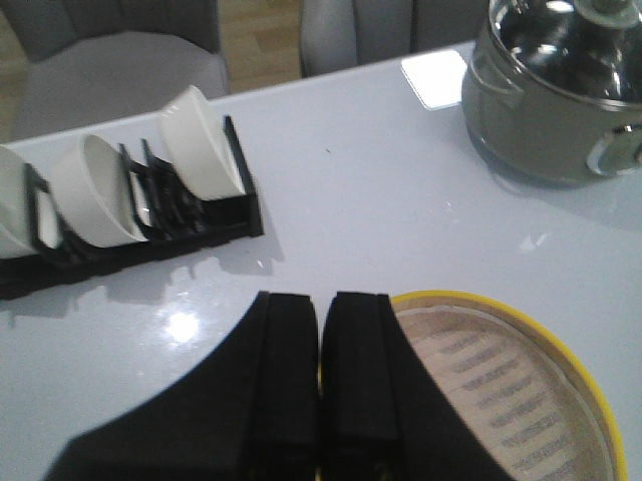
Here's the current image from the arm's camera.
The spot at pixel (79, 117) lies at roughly 109.3 cm from the camera.
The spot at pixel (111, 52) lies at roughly 121.6 cm from the camera.
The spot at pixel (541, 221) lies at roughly 59.7 cm from the camera.
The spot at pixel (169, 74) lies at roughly 117.8 cm from the camera.
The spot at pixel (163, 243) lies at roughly 53.4 cm from the camera.
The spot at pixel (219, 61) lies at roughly 121.9 cm from the camera.
